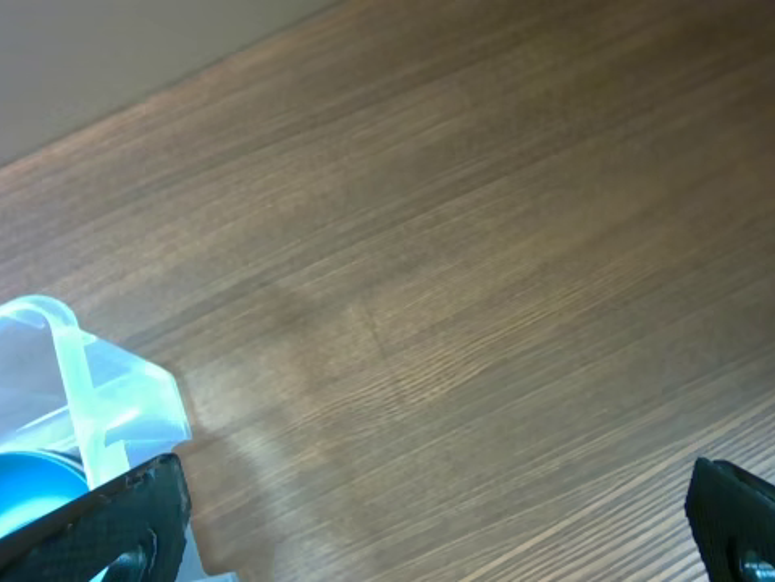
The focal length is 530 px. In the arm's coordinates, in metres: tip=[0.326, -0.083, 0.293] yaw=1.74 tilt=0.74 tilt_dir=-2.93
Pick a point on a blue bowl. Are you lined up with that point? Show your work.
Blue bowl: pixel (0, 487)
Going straight down, the gripper lands at: (465, 463)
Gap right in the picture ≈ -0.312 m
Gap up in the picture ≈ -0.020 m
Picture right, in the arm's axes = (cos(yaw), sin(yaw)) = (cos(1.74), sin(1.74)) = (-0.168, 0.986)
Picture up, in the arm's axes = (-sin(yaw), cos(yaw)) = (-0.986, -0.168)
Move = gap right × picture right + gap up × picture up = -0.312 × (-0.168, 0.986) + (-0.020) × (-0.986, -0.168) = (0.072, -0.304) m
New position = tip + move = (0.326, -0.083) + (0.072, -0.304) = (0.398, -0.387) m
Distance to move = √(0.072² + (-0.304)²) = 0.312 m
Lined up (within 0.02 m)? 0.312 ≥ 0.02, so no
